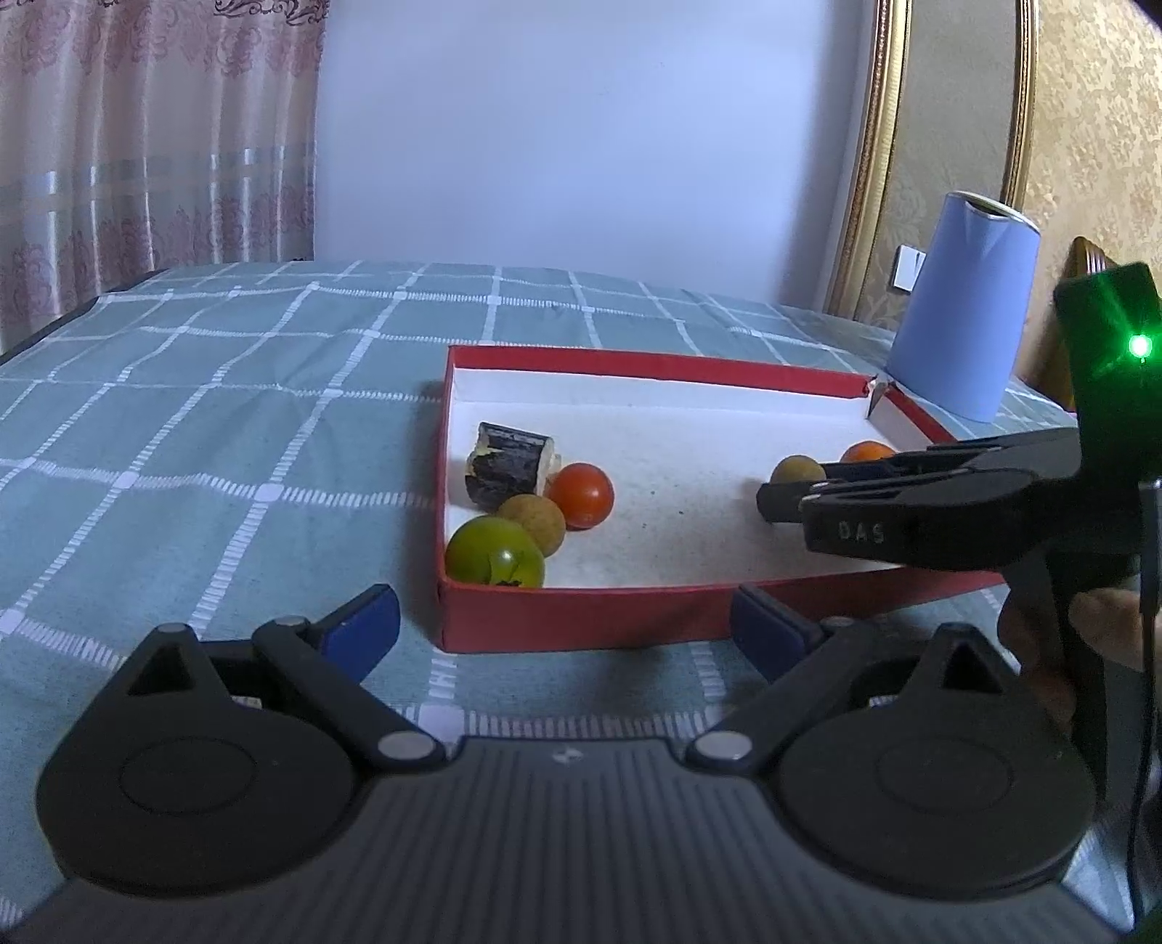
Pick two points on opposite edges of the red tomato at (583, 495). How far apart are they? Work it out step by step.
Physical span ~ 2.7 cm
Edges: (564, 467), (601, 523)
Apparent span = sqrt((601 - 564)**2 + (523 - 467)**2) = 67 px
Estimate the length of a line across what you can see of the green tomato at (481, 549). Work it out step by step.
Physical span ~ 3.1 cm
Edges: (447, 547), (542, 554)
Apparent span = sqrt((542 - 447)**2 + (554 - 547)**2) = 95 px
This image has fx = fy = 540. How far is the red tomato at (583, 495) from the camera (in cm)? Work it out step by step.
Depth = focal length * physical span / apparent span = 540 * 2.7 / 67 = 21.8 cm
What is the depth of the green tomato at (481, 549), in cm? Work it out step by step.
Depth = focal length * physical span / apparent span = 540 * 3.1 / 95 = 17.6 cm
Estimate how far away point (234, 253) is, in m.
1.004
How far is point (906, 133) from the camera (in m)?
0.762
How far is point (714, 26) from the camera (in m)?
0.816
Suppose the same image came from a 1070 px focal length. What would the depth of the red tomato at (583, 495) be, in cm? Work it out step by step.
Depth = focal length * physical span / apparent span = 1070 * 2.7 / 67 = 43.1 cm
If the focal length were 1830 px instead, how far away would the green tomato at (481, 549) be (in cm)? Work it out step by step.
Depth = focal length * physical span / apparent span = 1830 * 3.1 / 95 = 59.7 cm
